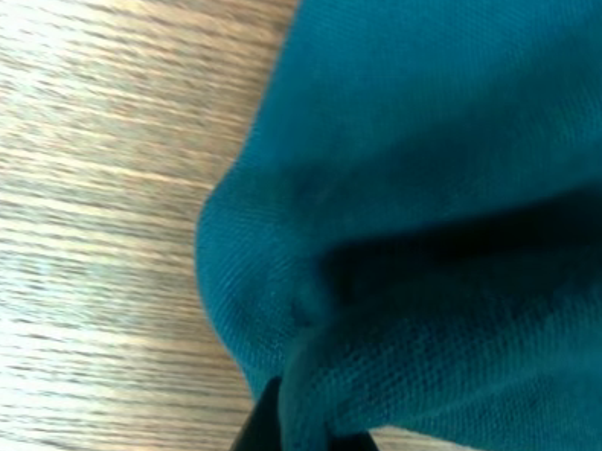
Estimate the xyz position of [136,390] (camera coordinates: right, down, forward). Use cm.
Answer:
(-3.7, 3.7, 11.1)

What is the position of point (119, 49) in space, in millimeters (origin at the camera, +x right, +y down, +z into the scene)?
(-34, -33, 93)

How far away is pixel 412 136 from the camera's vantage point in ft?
0.32

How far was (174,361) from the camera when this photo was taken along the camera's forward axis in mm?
110

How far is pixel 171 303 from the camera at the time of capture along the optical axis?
10.7 centimetres

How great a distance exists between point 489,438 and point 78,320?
0.10 metres

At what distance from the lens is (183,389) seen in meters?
0.11

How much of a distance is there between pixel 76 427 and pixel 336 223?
7.5 cm

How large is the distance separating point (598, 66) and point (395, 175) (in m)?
0.05

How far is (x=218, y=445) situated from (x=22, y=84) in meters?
0.09

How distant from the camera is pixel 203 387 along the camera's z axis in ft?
0.37

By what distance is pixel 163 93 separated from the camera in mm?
96

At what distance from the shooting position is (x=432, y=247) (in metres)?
0.10

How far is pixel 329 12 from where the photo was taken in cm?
9.2

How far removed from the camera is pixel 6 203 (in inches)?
3.85

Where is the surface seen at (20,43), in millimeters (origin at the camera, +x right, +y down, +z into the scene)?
(-51, -33, 91)

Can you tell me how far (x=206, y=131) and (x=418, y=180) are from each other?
0.04 meters
